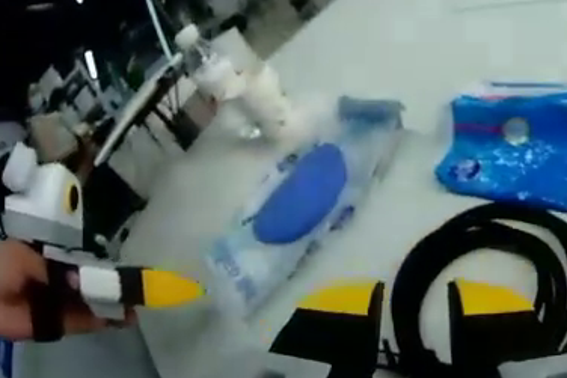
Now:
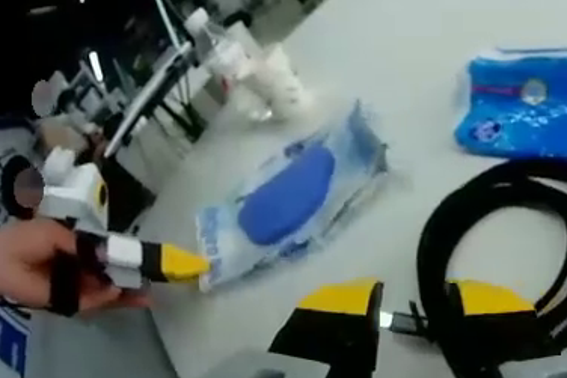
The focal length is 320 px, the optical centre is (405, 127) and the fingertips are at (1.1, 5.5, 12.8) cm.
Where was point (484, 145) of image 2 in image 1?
[464, 184]
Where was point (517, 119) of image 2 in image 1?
[498, 160]
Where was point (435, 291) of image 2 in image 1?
[408, 329]
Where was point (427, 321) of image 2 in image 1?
[398, 358]
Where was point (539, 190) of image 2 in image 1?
[512, 234]
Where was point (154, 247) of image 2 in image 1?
[134, 272]
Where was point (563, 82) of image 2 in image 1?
[546, 123]
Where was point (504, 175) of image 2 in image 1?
[479, 218]
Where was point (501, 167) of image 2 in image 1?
[478, 209]
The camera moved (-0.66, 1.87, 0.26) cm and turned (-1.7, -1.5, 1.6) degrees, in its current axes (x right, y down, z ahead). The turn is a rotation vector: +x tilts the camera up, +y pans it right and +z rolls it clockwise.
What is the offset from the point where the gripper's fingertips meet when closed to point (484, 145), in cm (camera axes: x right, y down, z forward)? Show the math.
Match in image 1: (464, 184)
Lens distortion: small
Corrected for the turn = (464, 184) rotated by (1.7, 1.5, -1.6) degrees = (474, 173)
Disparity in y = 173 − 145 = 28 px
Pixels from centre = 173 − 127 = 46 px
Depth = (focal length × move down − pixels from centre × move ahead) ÷ disparity = (320 × 1.87 − 46 × 0.26) ÷ 28 = (598.4 − 11.96) ÷ 28 = 586.44 ÷ 28 = 20.9 cm
Right of the camera = (x − centre x) × depth ÷ focal length = (484 − 405) × 20.9 ÷ 320 = 5.2 cm
Down from the camera = (y − centre y) × depth ÷ focal length = (145 − 127) × 20.9 ÷ 320 = 1.2 cm
From the fingertips = (right, down, depth) − fingertips = (5.2, 1.2, 20.9) − (1.1, 5.5, 12.8) = (4.1, -4.3, 8.1) cm
Between the fingers? no
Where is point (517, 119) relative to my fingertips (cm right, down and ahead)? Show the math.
Match in image 1: (498, 160)
Lens distortion: small
Corrected for the turn = (498, 160) rotated by (1.7, 1.5, -1.6) degrees = (508, 148)
Disparity in y = 148 − 119 = 29 px
Pixels from centre = 148 − 127 = 21 px
Depth = (focal length × move down − pixels from centre × move ahead) ÷ disparity = (320 × 1.87 − 21 × 0.26) ÷ 29 = (598.4 − 5.46) ÷ 29 = 592.94 ÷ 29 = 20.4 cm
Right of the camera ≈ 7.5 cm
Down from the camera ≈ -0.5 cm
From the fingertips = (right, down, depth) − fingertips = (7.5, -0.5, 20.4) − (1.1, 5.5, 12.8) = (6.4, -6.0, 7.6) cm
Between the fingers? no
